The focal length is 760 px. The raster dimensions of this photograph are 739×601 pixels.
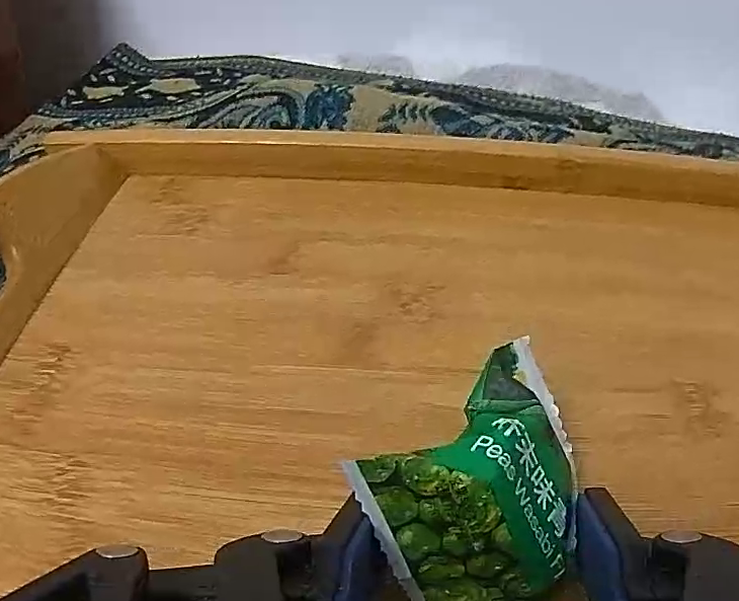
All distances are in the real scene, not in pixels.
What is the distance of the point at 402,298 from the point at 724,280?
11.4cm

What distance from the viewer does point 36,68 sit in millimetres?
530

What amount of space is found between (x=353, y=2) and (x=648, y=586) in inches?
17.20

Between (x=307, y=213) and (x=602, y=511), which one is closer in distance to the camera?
(x=602, y=511)

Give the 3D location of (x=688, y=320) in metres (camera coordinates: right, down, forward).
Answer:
(0.102, 0.006, 0.229)

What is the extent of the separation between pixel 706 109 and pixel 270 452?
0.385 m

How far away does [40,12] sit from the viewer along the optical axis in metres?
0.506

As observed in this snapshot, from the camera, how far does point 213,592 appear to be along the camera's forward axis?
0.311 feet

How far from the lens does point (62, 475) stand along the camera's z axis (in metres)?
0.187

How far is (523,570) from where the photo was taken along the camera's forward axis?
0.138m

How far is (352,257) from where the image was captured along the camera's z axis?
258 millimetres

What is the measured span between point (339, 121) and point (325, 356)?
14.7 cm

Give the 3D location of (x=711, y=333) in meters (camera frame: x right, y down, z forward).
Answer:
(0.108, 0.010, 0.224)

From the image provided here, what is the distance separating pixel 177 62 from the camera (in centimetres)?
46.6

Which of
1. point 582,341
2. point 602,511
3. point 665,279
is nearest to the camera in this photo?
point 602,511

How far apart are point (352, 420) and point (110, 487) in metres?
0.067

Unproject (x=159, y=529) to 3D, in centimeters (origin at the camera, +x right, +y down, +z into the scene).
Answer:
(-5.2, 5.5, 17.4)

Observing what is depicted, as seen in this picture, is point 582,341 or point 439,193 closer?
point 582,341

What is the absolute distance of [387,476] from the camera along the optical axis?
5.16 inches

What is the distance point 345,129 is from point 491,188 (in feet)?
0.251

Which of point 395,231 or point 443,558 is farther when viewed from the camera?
point 395,231

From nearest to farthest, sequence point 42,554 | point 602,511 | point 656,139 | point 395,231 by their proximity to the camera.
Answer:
point 602,511 < point 42,554 < point 395,231 < point 656,139

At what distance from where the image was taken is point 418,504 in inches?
5.20
